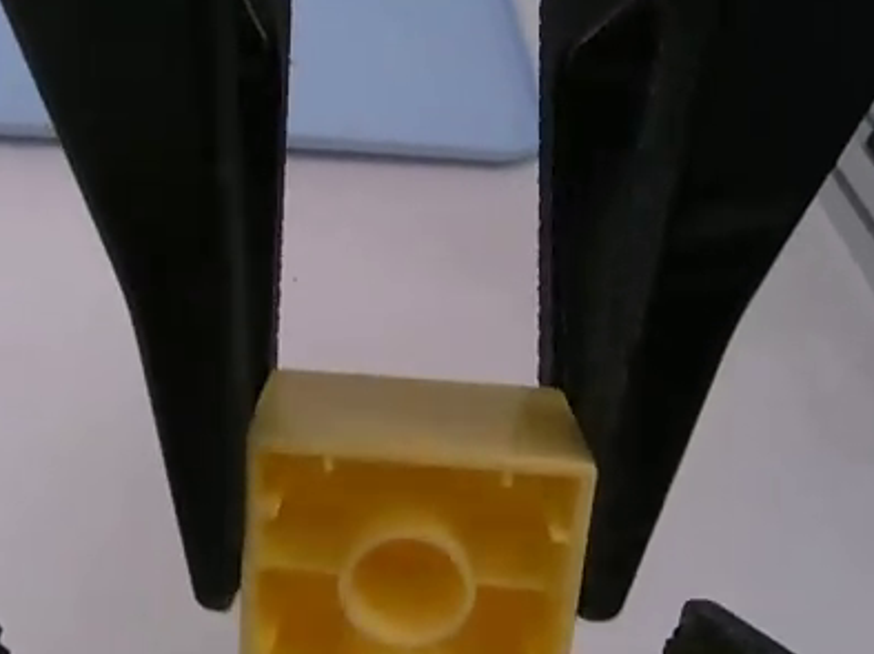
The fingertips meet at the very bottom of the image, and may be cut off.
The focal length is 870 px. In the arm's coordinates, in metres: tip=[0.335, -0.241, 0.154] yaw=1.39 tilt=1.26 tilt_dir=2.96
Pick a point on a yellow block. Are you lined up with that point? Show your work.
Yellow block: at (409, 617)
Where the gripper would land if lowered vertically: (331, 648)
Offset right in the image ≈ 0.008 m
Offset up in the image ≈ -0.003 m
Image right, in the arm's axes = (cos(yaw), sin(yaw)) = (cos(1.39), sin(1.39)) = (0.180, 0.984)
Image up, in the arm's axes = (-sin(yaw), cos(yaw)) = (-0.984, 0.180)
Move = offset right × image right + offset up × image up = 0.008 × (0.180, 0.984) + (-0.003) × (-0.984, 0.180) = (0.004, 0.007) m
New position = tip + move = (0.335, -0.241) + (0.004, 0.007) = (0.339, -0.234) m
Distance to move = √(0.004² + 0.007²) = 0.008 m
Lined up (within 0.02 m)? 0.008 < 0.02, so yes
